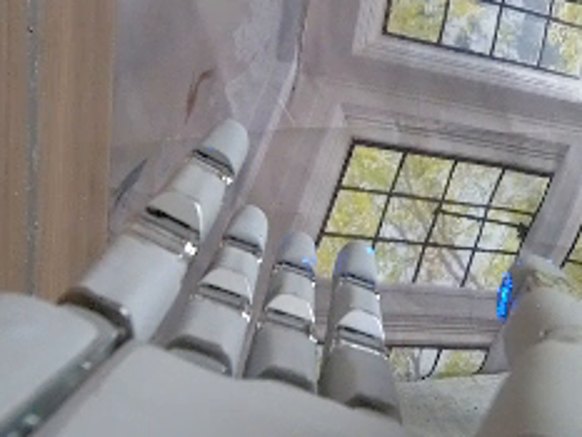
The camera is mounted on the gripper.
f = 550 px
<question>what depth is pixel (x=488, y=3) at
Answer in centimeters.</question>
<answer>63.5 cm</answer>
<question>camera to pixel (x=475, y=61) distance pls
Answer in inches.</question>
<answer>25.5 in</answer>
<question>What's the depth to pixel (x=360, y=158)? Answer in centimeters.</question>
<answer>66.1 cm</answer>
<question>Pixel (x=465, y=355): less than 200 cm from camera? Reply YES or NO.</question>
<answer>YES</answer>
